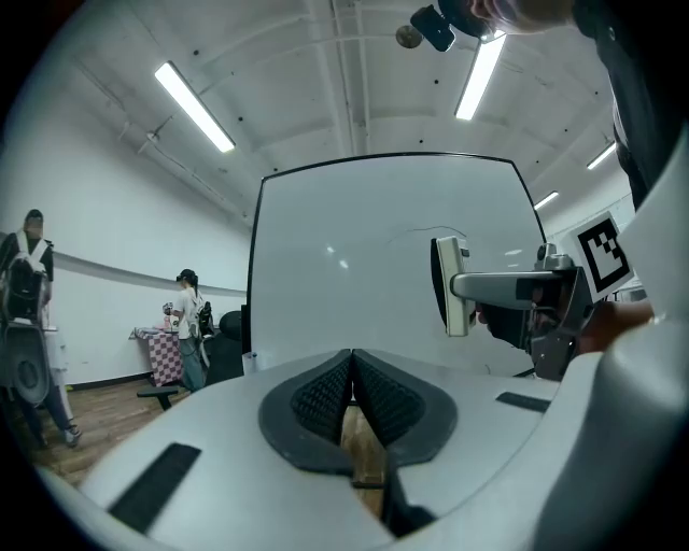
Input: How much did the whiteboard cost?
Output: The photo can't tell me what the whiteboard cost.
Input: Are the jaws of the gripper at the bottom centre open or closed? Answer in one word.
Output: Closed
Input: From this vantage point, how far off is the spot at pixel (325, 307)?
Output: 55.8 cm
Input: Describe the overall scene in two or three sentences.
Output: A gripper camera looks out at a large whiteboard in a bright room with white walls and long ceiling lights. On the right, another gripper holds a pale block with a dark pad near the board. People stand in the background on the left, one of them near a table with a checked cloth.
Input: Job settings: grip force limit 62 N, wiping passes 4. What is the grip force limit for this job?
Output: 62 N
